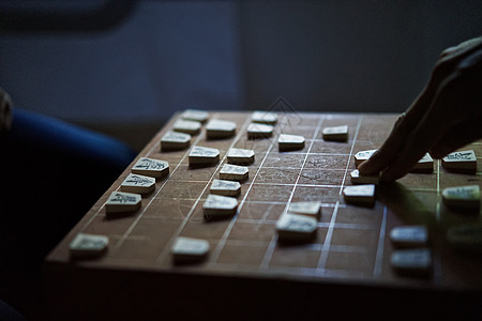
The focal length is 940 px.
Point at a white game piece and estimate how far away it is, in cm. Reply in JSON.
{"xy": [296, 227], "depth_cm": 68.1}
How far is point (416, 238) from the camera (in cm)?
65.5
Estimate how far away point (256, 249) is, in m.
0.673
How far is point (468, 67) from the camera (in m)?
0.681
